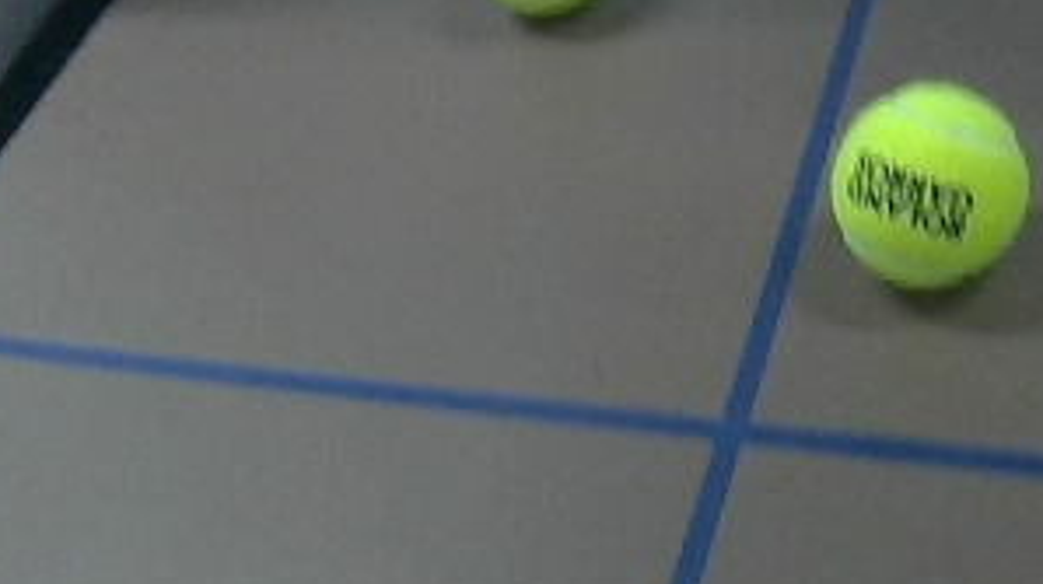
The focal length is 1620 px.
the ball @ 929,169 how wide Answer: The width across the ball @ 929,169 works out to 6.7 cm.
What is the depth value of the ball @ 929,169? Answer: The ball @ 929,169 appears at a camera distance of 55.8 cm.
